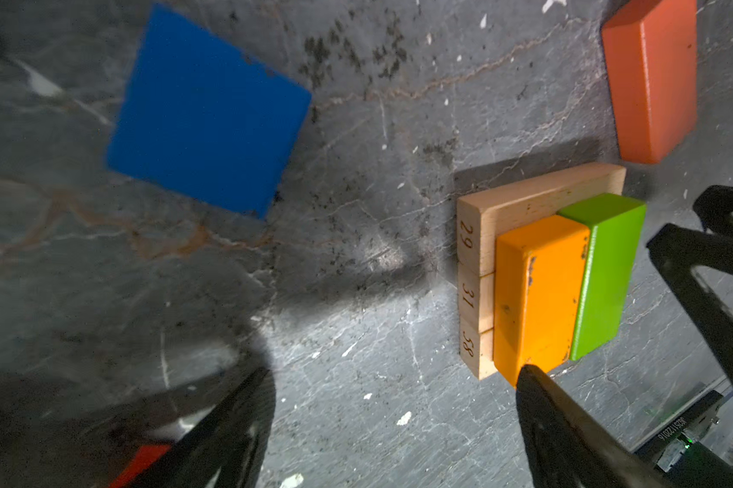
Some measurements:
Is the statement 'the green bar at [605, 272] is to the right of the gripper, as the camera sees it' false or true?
True
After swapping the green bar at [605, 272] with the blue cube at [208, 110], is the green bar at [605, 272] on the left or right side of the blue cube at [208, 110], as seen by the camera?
Left
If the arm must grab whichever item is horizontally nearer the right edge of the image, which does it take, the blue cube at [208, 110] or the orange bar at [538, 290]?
The orange bar
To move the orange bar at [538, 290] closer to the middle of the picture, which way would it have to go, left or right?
Left
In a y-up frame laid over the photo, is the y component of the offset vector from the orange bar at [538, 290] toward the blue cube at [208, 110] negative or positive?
Positive
